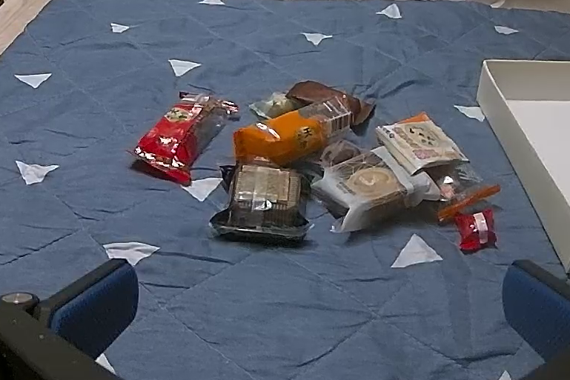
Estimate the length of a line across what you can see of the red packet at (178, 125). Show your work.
Real span ~ 5.0 cm
Edge pixels: (163, 115), (206, 145)
Span in pixels = sqrt((206 - 163)**2 + (145 - 115)**2) = 52 px
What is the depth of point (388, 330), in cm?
36.8
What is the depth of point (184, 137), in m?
0.497
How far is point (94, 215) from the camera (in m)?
0.424
